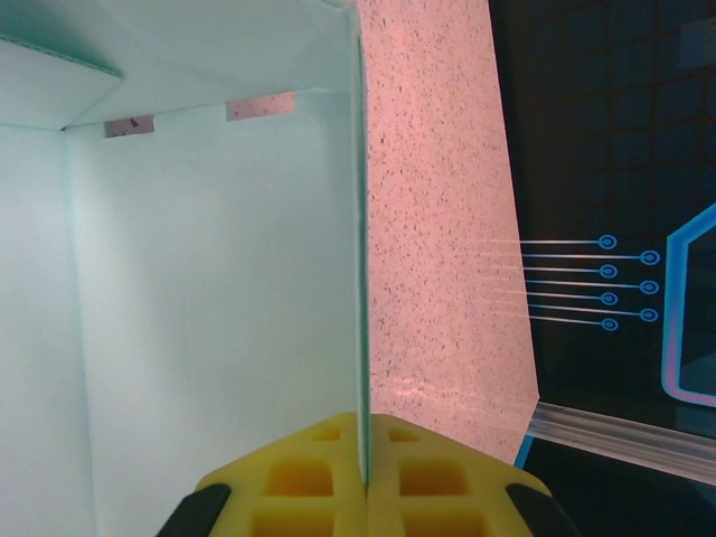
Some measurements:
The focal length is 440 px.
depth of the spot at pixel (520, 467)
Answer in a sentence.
It's 591 mm away.

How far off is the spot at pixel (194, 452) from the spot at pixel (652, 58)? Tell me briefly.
approx 455 mm

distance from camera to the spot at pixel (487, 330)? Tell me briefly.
Around 433 mm.

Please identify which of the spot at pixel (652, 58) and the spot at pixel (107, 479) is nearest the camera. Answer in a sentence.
It looks like the spot at pixel (107, 479) is nearer.

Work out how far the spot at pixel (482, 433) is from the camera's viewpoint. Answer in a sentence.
It's 439 mm away.

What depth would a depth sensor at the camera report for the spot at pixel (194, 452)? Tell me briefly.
Somewhere near 186 mm.

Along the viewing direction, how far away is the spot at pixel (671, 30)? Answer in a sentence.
The spot at pixel (671, 30) sits about 357 mm away.

